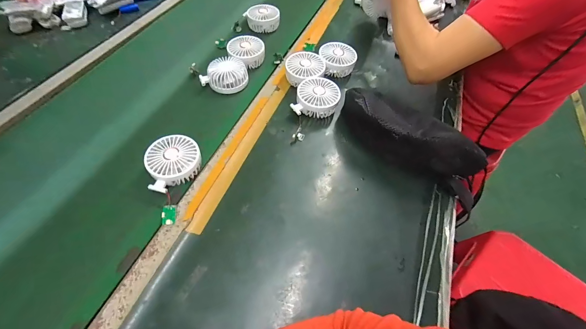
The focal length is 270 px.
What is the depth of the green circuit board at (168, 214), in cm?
43.4
